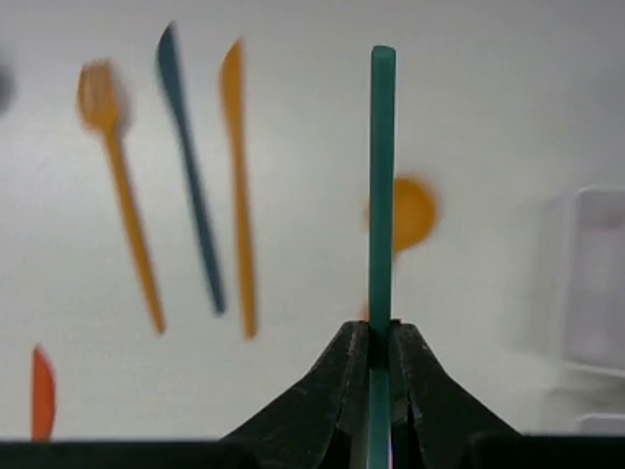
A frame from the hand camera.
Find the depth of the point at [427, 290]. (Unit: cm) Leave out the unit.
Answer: 38.4
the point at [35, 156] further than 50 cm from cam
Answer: No.
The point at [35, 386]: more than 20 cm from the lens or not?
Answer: Yes.
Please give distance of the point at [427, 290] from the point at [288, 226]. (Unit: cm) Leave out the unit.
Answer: 9.2
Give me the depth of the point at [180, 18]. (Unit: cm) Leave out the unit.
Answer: 40.5
